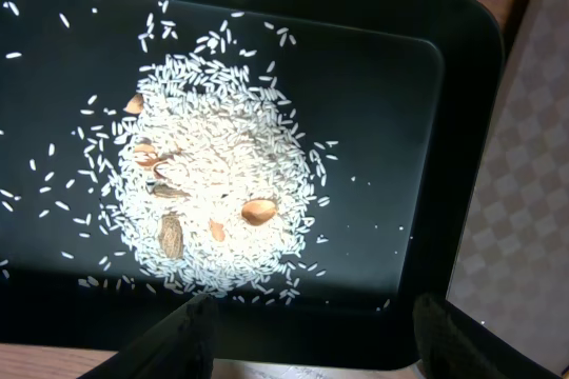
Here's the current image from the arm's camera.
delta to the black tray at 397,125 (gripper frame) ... 4.7 cm to the right, 2.0 cm up, 11.9 cm forward.
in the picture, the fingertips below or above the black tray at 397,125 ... Below.
